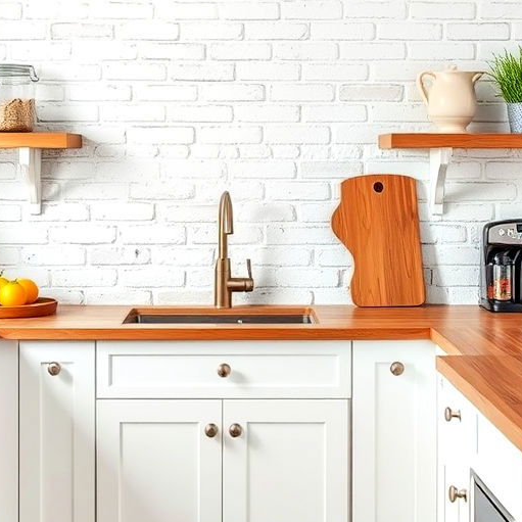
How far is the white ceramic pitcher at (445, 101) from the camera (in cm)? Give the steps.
Endpoints: (417, 77), (482, 76)
Physical size: about 21.1 cm
Size in the image = sqrt((482 - 417)^2 + (77 - 76)^2) = 65 px
Focal length: about 1080 px
Distance from the camera = focal length * physical size / size in the image = 1080 * 21.1 / 65 = 350.6 cm
